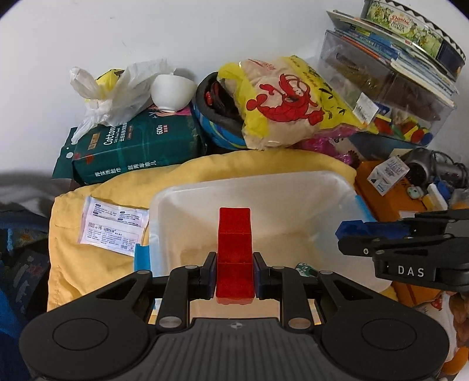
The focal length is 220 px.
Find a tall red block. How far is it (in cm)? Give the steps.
Position in the image: (235, 249)
Edges: (217, 256), (253, 256)
Apparent span = 253 − 217 = 36 px
Real span ≈ 2.3 cm
Distance = focal length × real span / apparent span = 220 × 2.3 / 36 = 14.1 cm
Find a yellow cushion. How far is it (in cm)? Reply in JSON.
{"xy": [96, 258], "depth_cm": 29.7}
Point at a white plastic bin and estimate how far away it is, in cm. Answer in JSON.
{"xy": [263, 188], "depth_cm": 28.1}
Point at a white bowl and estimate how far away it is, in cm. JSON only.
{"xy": [171, 92], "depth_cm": 36.8}
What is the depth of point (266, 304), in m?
0.301
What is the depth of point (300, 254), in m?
0.361
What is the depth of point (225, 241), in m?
0.146
